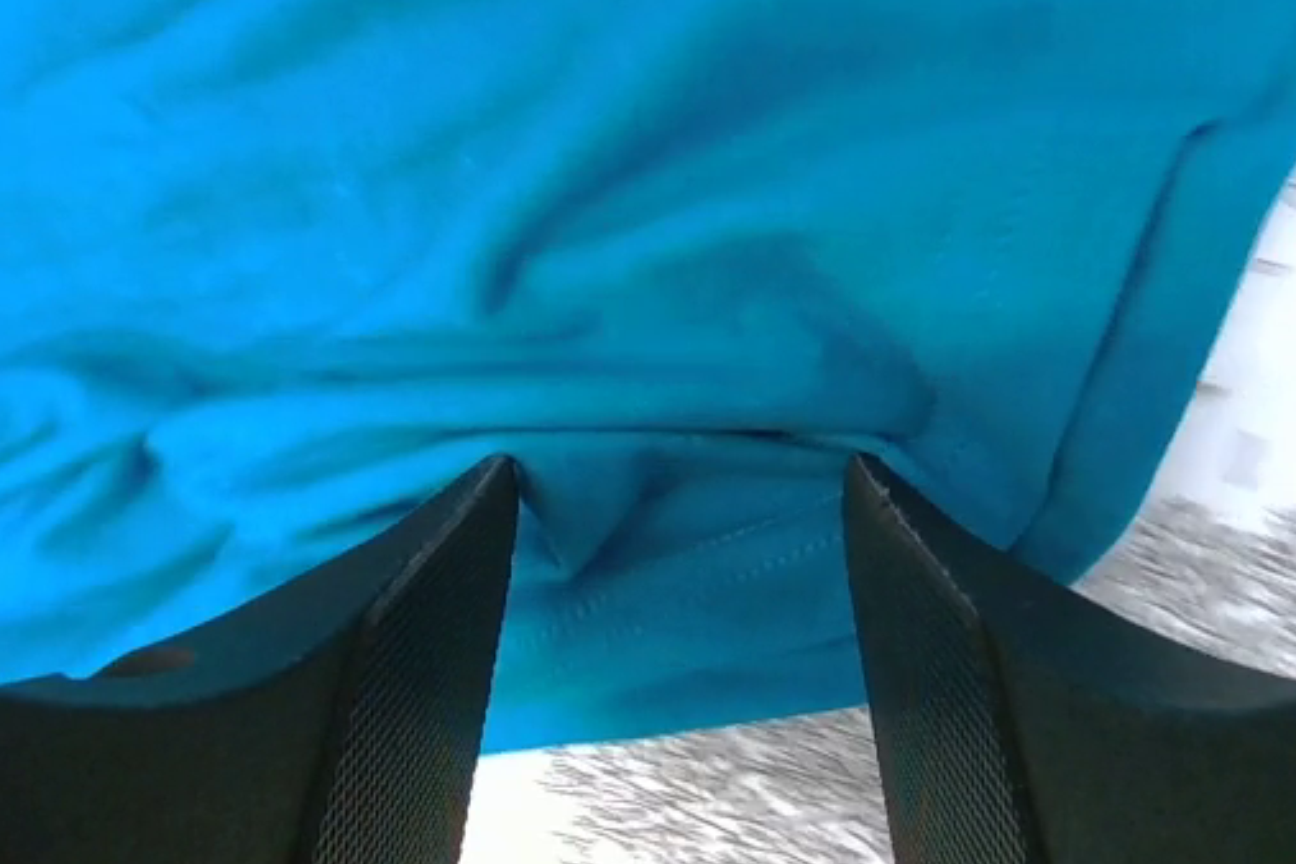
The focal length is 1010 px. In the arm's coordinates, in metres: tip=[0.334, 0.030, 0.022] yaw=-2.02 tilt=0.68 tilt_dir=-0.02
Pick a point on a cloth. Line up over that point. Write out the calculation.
Cloth: at (676, 116)
Spot straight below the gripper: (684, 471)
Gap right in the picture ≈ -0.002 m
Gap up in the picture ≈ 0.052 m
Picture right, in the arm's axes = (cos(yaw), sin(yaw)) = (cos(-2.02), sin(-2.02)) = (-0.434, -0.901)
Picture up, in the arm's axes = (-sin(yaw), cos(yaw)) = (0.901, -0.434)
Move = gap right * picture right + gap up * picture up = -0.002 * (-0.434, -0.901) + 0.052 * (0.901, -0.434) = (0.048, -0.021) m
New position = tip + move = (0.334, 0.030) + (0.048, -0.021) = (0.382, 0.009) m
Distance to move = sqrt(0.048^2 + (-0.021)^2) = 0.052 m
Lined up already (within 0.02 m)? 0.052 >= 0.02, so no
